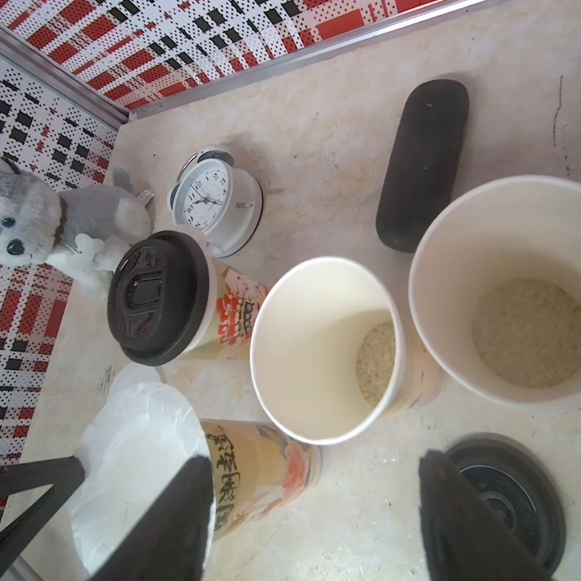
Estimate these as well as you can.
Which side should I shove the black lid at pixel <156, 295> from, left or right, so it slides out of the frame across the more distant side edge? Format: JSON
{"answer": "left"}
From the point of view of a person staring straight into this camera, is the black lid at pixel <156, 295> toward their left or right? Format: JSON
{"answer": "right"}
